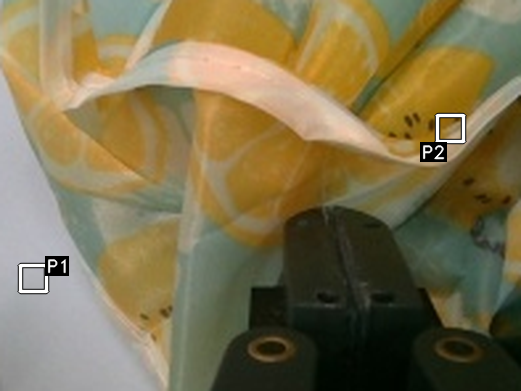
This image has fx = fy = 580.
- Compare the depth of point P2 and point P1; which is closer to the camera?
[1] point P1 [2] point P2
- [2]
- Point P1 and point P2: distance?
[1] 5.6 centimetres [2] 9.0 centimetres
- [2]
